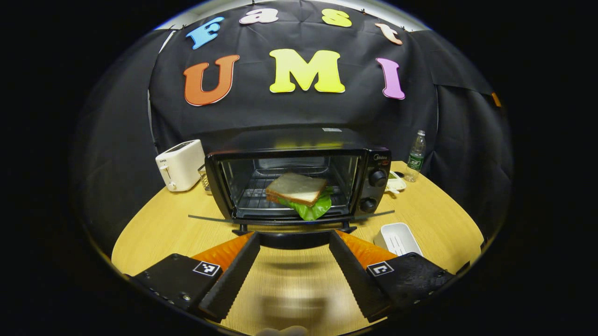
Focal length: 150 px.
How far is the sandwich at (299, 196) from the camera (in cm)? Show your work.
Physical size ≈ 13.4 cm
Edge pixels: (265, 190), (331, 202)
Size in the image = √((331 - 265)² + (202 - 190)²) = 67 px
Distance from the camera = focal length × physical size / size in the image = 150 × 13.4 / 67 = 30.0 cm
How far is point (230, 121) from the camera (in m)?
0.556
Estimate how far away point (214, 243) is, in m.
0.241
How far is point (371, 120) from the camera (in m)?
0.601
